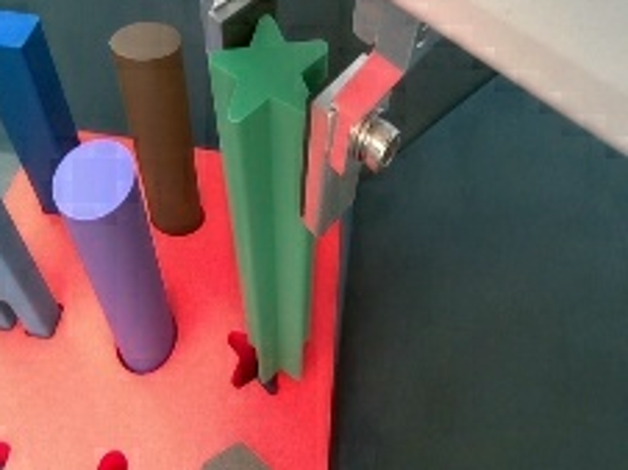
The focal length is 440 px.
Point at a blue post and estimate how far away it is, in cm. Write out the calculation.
Location: (12, 57)
Edge pixels: (3, 118), (63, 90)
Apparent size = sqrt((63 - 3)**2 + (118 - 90)**2) = 66 px
Real size ~ 3.4 cm
Depth = focal length * real size / apparent size = 440 * 3.4 / 66 = 22.7 cm
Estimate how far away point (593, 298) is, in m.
0.19
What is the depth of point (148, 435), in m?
0.22
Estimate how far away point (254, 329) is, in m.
0.21
